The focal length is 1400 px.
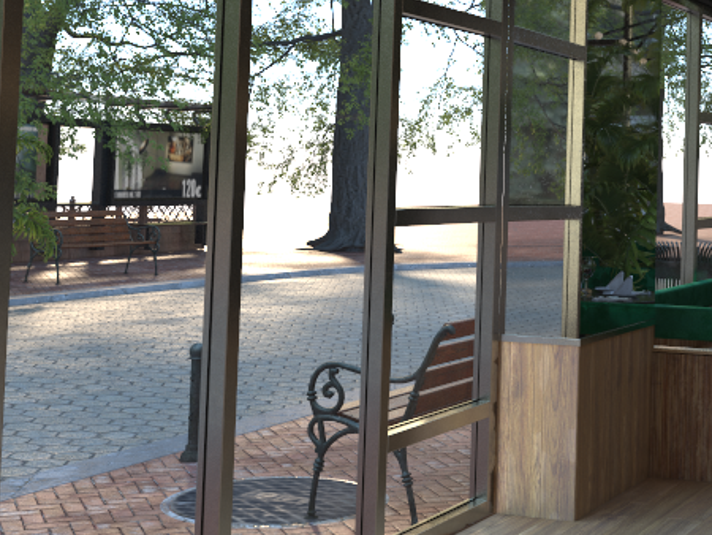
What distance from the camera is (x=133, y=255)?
13.9 ft

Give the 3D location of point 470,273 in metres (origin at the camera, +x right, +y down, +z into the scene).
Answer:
(0.49, 0.03, 6.14)

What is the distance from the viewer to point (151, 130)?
14.0ft

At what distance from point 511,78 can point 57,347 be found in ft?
9.23

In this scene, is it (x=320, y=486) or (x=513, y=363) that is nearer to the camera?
(x=320, y=486)

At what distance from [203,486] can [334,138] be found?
1.29m

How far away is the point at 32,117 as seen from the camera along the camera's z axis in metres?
3.85

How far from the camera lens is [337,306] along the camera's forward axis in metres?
5.21

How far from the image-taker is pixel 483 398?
6258 mm

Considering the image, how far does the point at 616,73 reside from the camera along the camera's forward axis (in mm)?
6337

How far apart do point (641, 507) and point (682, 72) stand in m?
3.32

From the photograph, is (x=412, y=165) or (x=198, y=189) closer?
(x=198, y=189)

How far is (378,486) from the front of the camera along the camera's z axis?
5.43m

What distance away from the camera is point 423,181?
5710mm

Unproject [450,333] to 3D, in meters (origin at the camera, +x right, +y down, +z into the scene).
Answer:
(0.40, 0.27, 6.00)

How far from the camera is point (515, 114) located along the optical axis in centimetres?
619

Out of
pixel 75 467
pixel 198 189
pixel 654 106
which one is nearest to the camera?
pixel 75 467

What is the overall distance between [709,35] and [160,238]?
19.0 feet

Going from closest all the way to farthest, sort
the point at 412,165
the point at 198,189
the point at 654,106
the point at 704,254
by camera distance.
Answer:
1. the point at 198,189
2. the point at 412,165
3. the point at 654,106
4. the point at 704,254

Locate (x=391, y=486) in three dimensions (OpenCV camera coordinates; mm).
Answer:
(151, 839, 5639)

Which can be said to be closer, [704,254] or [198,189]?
[198,189]

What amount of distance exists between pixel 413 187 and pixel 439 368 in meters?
0.79

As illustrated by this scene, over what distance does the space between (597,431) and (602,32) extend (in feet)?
5.87
